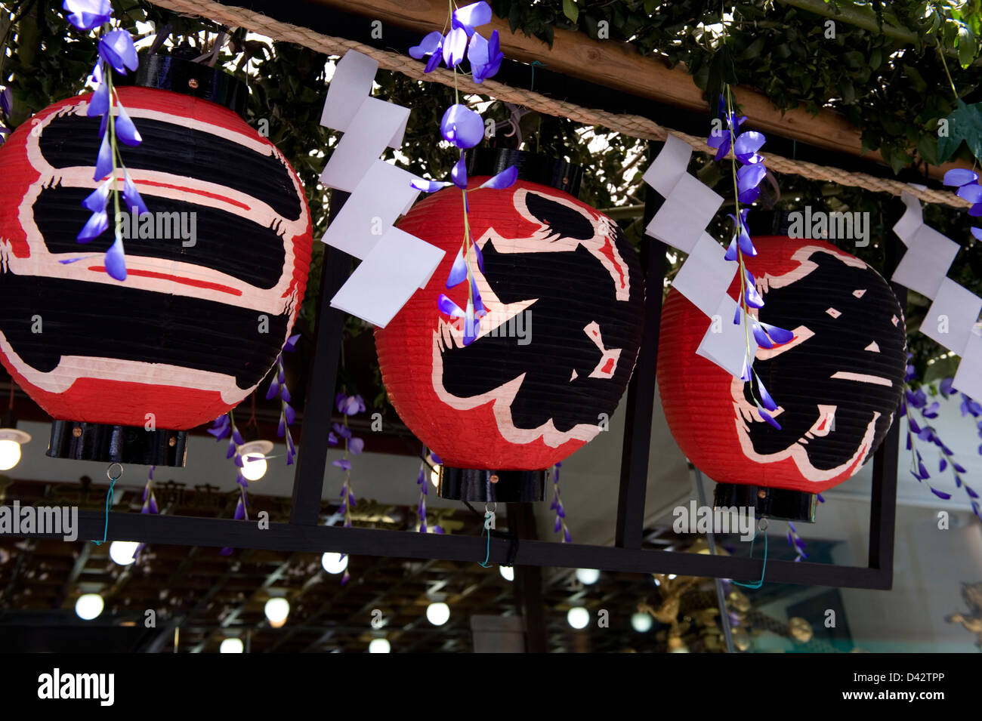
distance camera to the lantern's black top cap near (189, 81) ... 172.7 cm.
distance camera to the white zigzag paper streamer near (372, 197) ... 179.8 cm.
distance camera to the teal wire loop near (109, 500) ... 167.0 cm.
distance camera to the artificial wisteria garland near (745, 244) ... 188.4 cm.
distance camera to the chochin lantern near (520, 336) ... 180.3 cm.
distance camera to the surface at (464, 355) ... 181.4 cm.
